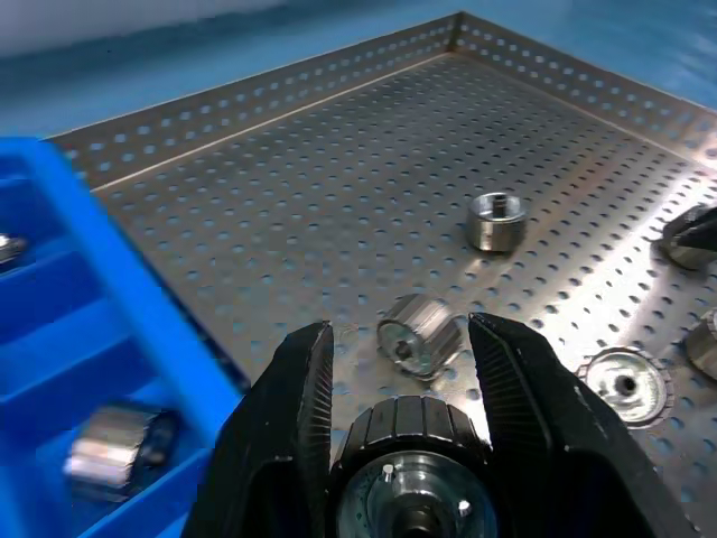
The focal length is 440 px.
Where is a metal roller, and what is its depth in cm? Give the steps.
Location: (419, 331)
Opposite edges: (393, 308), (447, 362)
Span in pixels = √((447 − 393)² + (362 − 308)²) = 76 px
Real span ≈ 3.7 cm
Depth = focal length × real span / span in pixels = 440 × 3.7 / 76 = 21.4 cm
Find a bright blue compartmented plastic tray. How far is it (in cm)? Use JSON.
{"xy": [81, 305], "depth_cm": 22.0}
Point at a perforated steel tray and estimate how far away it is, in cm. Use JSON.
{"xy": [297, 195], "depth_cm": 30.6}
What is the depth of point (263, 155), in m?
0.33
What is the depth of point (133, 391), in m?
0.19
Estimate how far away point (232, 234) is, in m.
0.27
